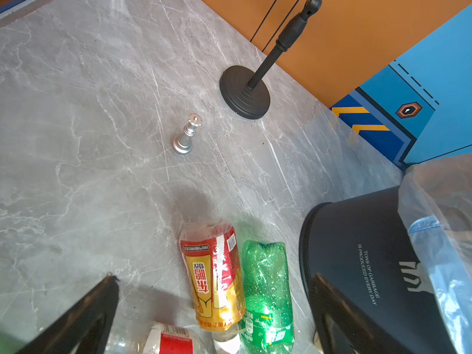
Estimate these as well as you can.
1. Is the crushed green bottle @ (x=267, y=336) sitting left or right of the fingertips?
right
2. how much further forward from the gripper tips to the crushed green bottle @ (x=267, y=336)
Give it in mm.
about 57 millimeters
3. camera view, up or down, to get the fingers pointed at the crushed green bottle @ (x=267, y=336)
down
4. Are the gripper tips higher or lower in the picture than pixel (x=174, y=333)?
higher
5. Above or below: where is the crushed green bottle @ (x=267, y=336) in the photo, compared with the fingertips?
below
